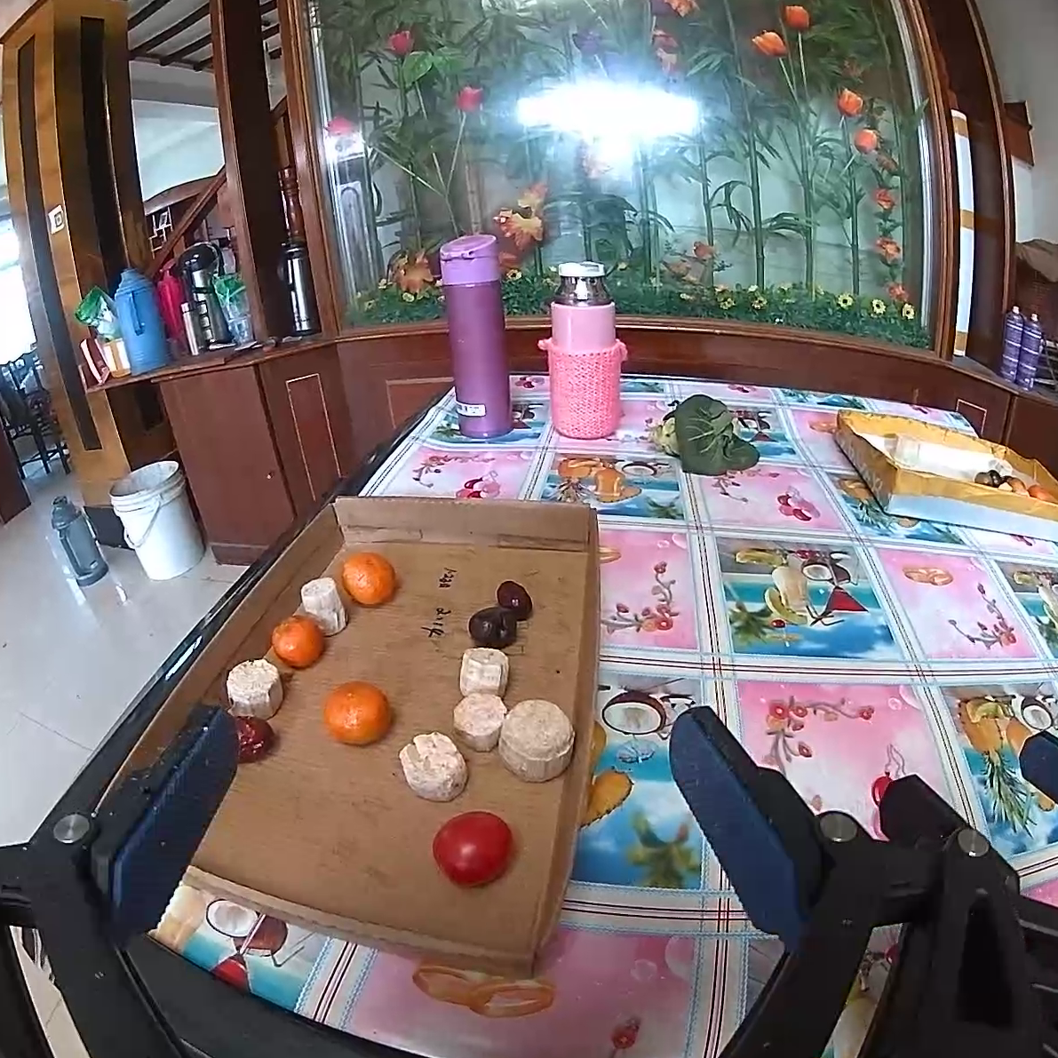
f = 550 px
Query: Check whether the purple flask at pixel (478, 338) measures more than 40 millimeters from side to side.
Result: Yes.
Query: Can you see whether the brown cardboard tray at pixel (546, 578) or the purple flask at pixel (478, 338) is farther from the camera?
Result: Probably the purple flask.
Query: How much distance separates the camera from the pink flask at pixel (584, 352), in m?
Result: 0.516 meters from the camera.
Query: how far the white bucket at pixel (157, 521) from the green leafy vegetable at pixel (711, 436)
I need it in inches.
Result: approx 71.3 inches
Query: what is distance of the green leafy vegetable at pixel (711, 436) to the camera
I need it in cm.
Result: Estimated at 47.9 centimeters.
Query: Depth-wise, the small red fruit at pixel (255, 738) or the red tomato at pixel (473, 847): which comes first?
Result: Closer: the red tomato
